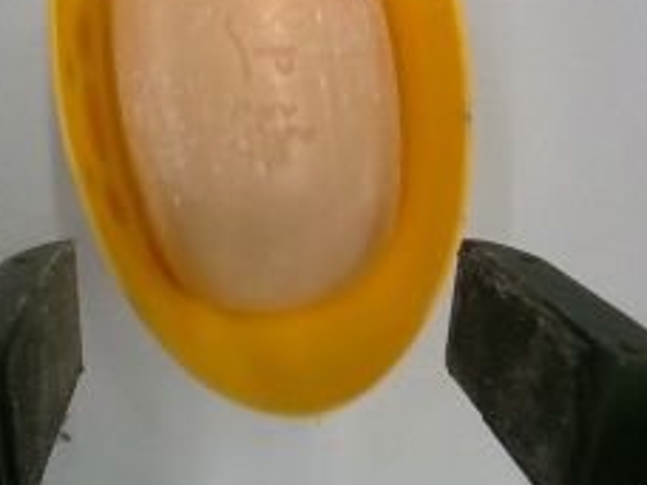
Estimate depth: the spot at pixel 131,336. about 0.167 meters
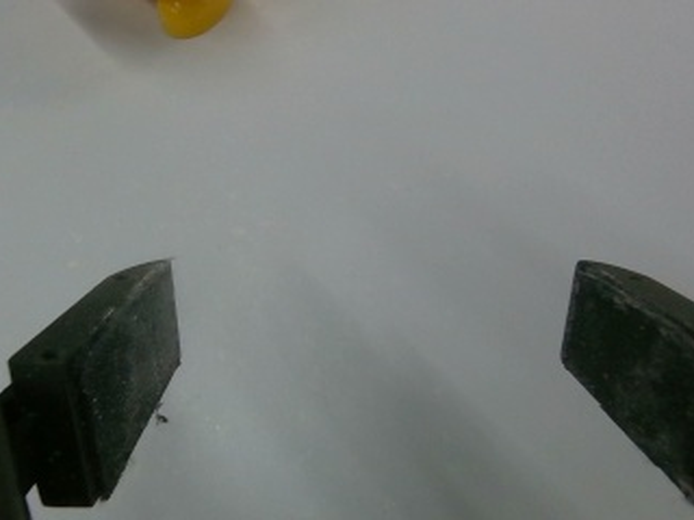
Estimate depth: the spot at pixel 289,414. about 0.138 meters
